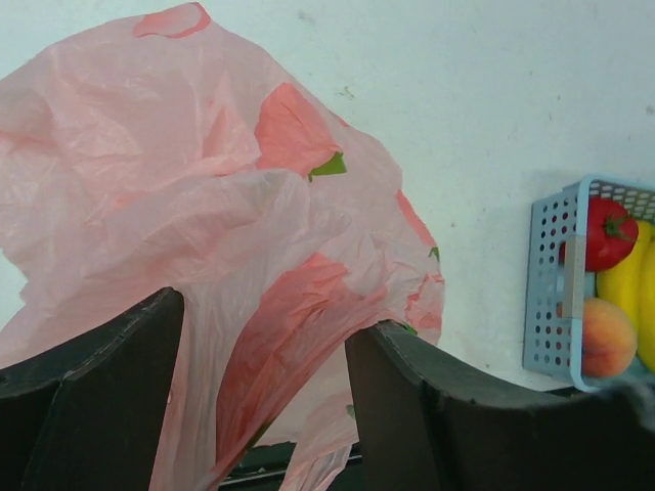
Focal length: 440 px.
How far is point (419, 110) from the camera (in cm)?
49.5
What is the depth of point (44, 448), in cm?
6.4
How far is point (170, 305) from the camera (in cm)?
13.4
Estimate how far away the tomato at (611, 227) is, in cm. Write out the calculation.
Real size ≈ 6.8 cm
Endpoints: (610, 267), (613, 201)
Size in the image = √((613 − 610)² + (267 − 201)²) = 66 px
Distance = focal length × real size / size in the image = 440 × 6.8 / 66 = 45.3 cm
